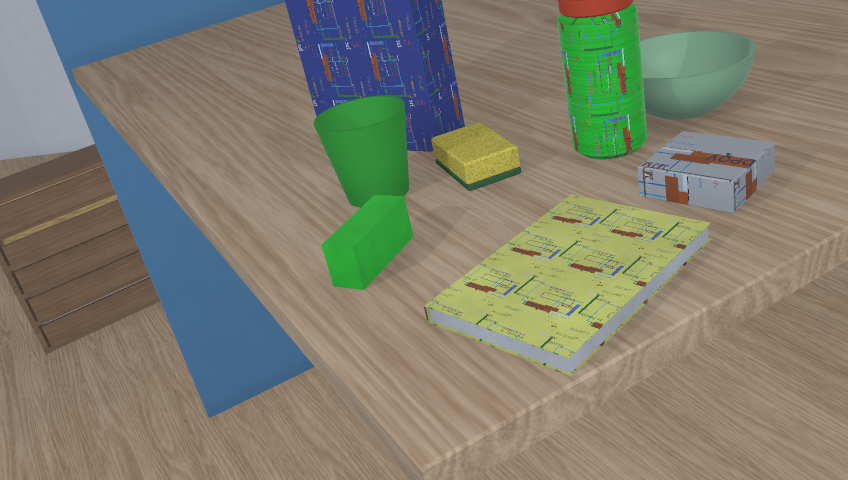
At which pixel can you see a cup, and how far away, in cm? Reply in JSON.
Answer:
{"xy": [367, 148], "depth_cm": 75.4}

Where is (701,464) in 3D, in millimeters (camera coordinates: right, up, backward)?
(518, -419, -1566)

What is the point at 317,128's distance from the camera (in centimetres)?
76.5

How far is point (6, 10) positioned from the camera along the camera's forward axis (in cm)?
370.7

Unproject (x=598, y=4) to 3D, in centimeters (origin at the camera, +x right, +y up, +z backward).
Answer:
(14.8, 20.0, -71.3)

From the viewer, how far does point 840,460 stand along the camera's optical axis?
1.511 meters

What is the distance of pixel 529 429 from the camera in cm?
51.2

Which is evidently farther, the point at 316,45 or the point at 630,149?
the point at 316,45

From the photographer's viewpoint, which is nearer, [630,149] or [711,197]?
[711,197]

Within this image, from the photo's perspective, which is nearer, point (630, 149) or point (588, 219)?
point (588, 219)

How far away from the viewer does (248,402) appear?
200.8cm

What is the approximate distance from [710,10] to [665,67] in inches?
11.36

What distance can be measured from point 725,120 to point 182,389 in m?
1.656

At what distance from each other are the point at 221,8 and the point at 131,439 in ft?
3.338

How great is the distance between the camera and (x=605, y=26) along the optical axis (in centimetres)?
71.9

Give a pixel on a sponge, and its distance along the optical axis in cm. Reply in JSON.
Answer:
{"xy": [476, 156], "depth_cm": 77.8}

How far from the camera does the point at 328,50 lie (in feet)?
2.898

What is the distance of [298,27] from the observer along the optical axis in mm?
887

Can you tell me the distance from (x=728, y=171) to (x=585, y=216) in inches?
4.58
